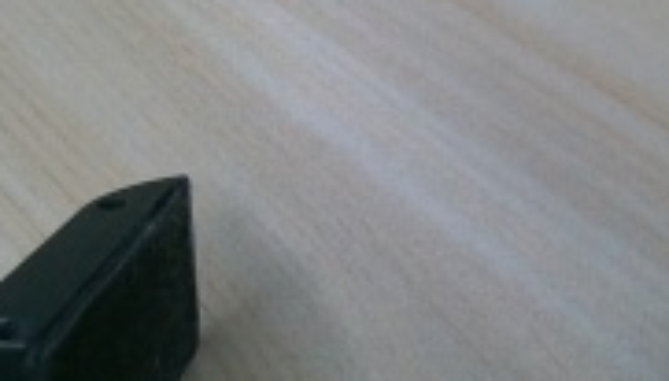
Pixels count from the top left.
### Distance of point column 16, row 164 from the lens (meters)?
Approximately 0.121 m.

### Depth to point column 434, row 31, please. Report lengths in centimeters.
Estimated at 12.7 cm.

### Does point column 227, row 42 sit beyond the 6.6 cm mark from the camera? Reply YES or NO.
YES.

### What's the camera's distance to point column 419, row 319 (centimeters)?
Around 10.6 cm.

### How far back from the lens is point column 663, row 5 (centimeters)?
12.6 cm or so.

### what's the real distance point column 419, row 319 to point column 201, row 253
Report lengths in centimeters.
About 3.1 cm apart.

